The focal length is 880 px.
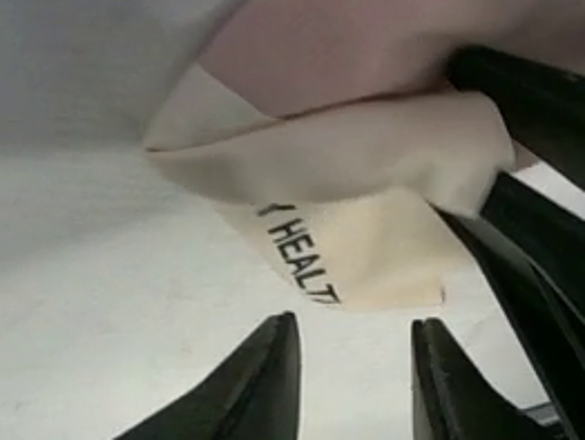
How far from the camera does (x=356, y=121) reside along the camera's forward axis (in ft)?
0.478

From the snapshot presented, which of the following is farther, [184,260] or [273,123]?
[184,260]

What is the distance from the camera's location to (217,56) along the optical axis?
0.140 m

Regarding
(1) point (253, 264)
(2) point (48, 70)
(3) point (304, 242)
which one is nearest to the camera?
(2) point (48, 70)

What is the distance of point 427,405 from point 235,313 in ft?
0.397

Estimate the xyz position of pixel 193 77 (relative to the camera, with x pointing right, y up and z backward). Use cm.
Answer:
(-1.5, 2.3, -14.3)

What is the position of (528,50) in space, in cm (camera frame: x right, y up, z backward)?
(4.5, 3.3, -16.5)

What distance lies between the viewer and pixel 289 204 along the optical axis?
0.159 m

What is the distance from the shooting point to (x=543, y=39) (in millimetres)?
164

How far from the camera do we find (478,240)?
16.2 cm

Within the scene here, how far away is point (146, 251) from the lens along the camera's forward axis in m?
0.182

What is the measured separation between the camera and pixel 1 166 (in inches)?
5.68

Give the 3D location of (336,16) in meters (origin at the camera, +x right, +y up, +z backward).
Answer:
(0.007, 0.032, -0.139)

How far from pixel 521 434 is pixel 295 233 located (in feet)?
0.284

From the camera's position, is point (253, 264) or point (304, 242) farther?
point (253, 264)

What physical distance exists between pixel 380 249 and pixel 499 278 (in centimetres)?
2.8

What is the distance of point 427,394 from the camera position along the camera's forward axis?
0.355 feet

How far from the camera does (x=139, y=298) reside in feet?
0.643

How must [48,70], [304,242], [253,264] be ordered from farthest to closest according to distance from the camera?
[253,264] > [304,242] > [48,70]

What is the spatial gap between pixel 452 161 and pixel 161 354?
10.7cm

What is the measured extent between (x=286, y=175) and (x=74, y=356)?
8.3 centimetres

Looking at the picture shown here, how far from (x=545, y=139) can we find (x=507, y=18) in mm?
23
